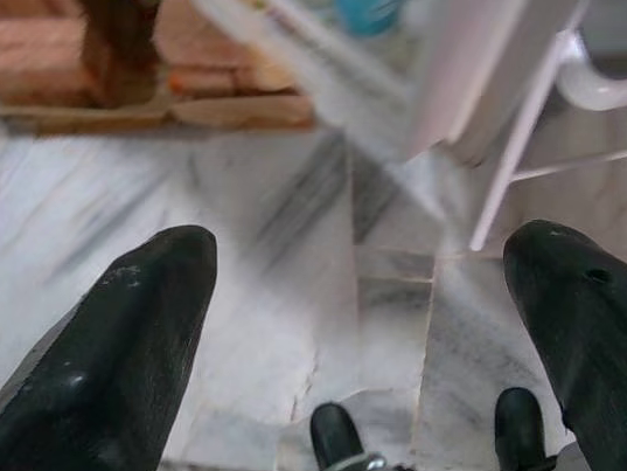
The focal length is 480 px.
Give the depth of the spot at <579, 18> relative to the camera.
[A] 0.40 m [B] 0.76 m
[A]

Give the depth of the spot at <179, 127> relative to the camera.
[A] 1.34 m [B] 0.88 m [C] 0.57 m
[B]

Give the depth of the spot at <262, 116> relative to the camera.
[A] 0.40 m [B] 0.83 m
[B]

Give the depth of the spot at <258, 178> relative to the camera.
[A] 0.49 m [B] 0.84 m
[B]

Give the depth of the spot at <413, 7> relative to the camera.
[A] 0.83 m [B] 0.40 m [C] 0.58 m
[B]

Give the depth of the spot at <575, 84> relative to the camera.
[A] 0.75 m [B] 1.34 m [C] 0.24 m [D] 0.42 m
[D]

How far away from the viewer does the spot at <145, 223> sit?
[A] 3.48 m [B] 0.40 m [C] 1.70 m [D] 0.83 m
[D]

